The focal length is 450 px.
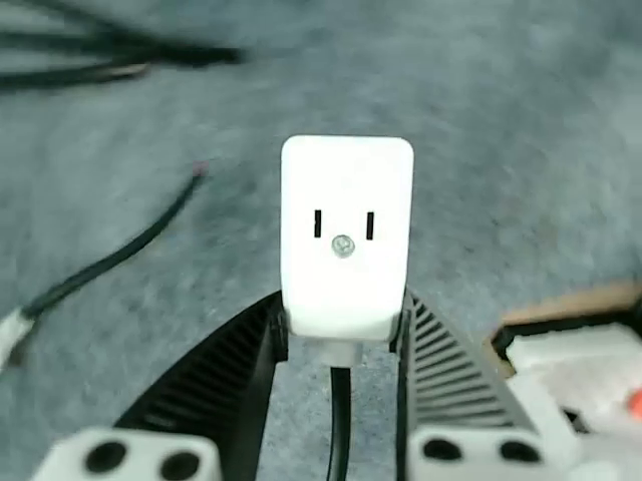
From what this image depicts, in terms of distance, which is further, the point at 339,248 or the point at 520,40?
the point at 520,40

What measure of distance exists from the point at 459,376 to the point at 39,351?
0.198m

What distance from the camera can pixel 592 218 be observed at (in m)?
0.186

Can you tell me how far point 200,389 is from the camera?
91 millimetres

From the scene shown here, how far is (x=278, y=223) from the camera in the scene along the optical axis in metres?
0.183

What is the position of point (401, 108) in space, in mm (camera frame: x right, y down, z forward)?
(29, -48, 163)

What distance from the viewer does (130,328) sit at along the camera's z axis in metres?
0.205

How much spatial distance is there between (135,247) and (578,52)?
180 millimetres

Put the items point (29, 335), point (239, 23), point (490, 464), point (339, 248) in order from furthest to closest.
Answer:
point (29, 335) > point (239, 23) > point (339, 248) > point (490, 464)

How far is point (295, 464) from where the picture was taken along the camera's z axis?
0.251 meters

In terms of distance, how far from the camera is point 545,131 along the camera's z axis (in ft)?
0.553

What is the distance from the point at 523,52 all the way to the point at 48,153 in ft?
0.566

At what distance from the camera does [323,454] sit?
0.815ft

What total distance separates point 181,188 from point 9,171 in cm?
6.3

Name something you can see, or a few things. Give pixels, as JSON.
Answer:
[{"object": "white outlet socket", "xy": [346, 235]}]

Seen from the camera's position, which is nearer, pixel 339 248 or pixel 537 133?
pixel 339 248

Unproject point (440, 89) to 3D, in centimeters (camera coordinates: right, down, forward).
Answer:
(4.2, -5.3, 16.0)

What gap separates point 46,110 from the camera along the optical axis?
16.0cm
